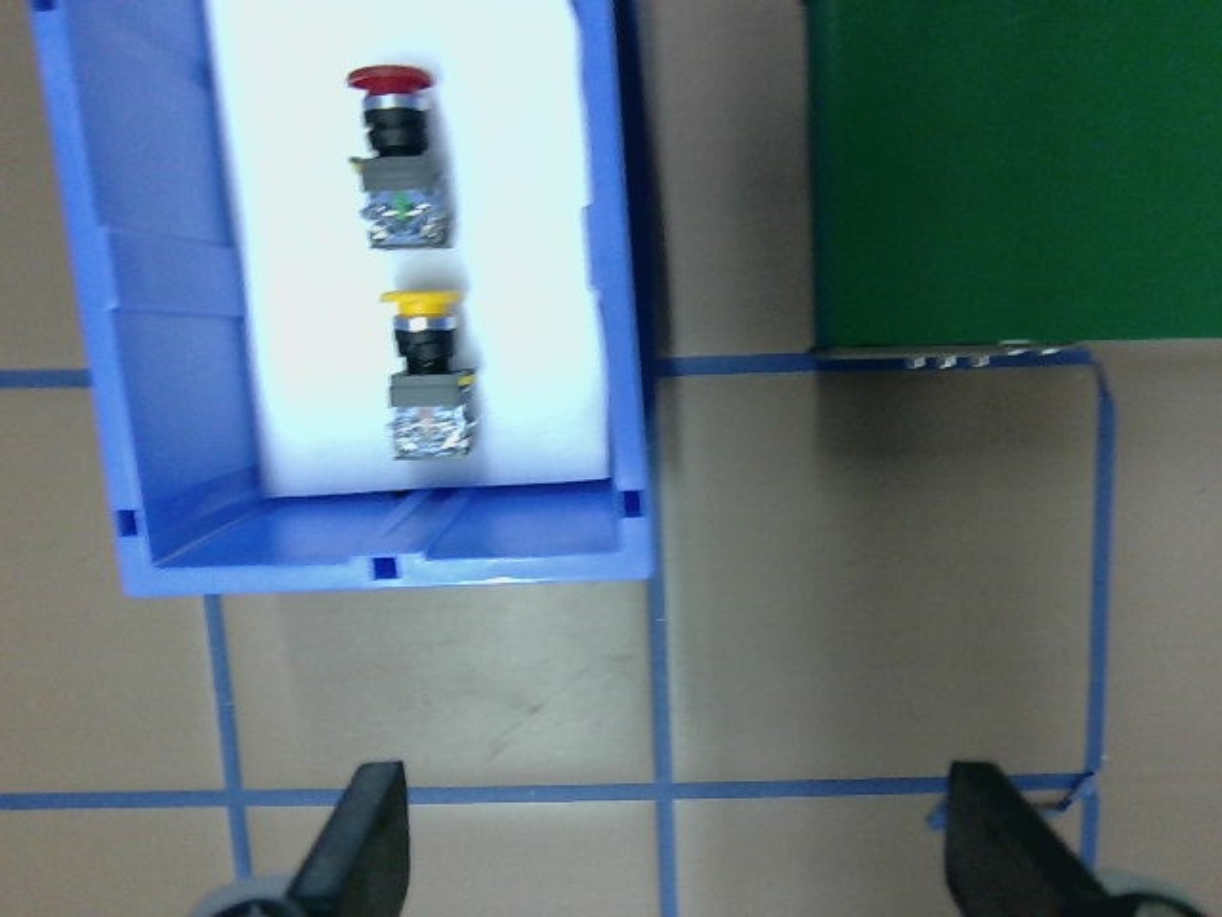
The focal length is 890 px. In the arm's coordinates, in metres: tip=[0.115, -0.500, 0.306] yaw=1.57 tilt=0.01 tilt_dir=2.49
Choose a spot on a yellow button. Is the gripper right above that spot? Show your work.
Yellow button: at (424, 363)
Spot straight below the gripper: (650, 565)
Gap right in the picture ≈ -0.099 m
Gap up in the picture ≈ 0.079 m
Picture right, in the arm's axes = (cos(yaw), sin(yaw)) = (cos(1.57), sin(1.57)) = (0.001, 1.000)
Picture up, in the arm's axes = (-sin(yaw), cos(yaw)) = (-1.000, 0.001)
Move = gap right × picture right + gap up × picture up = -0.099 × (0.001, 1.000) + 0.079 × (-1.000, 0.001) = (-0.079, -0.099) m
New position = tip + move = (0.115, -0.500) + (-0.079, -0.099) = (0.036, -0.599) m
Length of the move = √((-0.079)² + (-0.099)²) = 0.127 m
Lined up (within 0.02 m)? 0.127 ≥ 0.02, so no
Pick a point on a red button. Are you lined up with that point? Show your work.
Red button: at (398, 163)
Spot straight below the gripper: (650, 565)
Gap right in the picture ≈ -0.103 m
Gap up in the picture ≈ 0.166 m
Picture right, in the arm's axes = (cos(yaw), sin(yaw)) = (cos(1.57), sin(1.57)) = (0.001, 1.000)
Picture up, in the arm's axes = (-sin(yaw), cos(yaw)) = (-1.000, 0.001)
Move = gap right × picture right + gap up × picture up = -0.103 × (0.001, 1.000) + 0.166 × (-1.000, 0.001) = (-0.166, -0.103) m
New position = tip + move = (0.115, -0.500) + (-0.166, -0.103) = (-0.051, -0.603) m
Length of the move = √((-0.166)² + (-0.103)²) = 0.195 m
Lined up (within 0.02 m)? 0.195 ≥ 0.02, so no
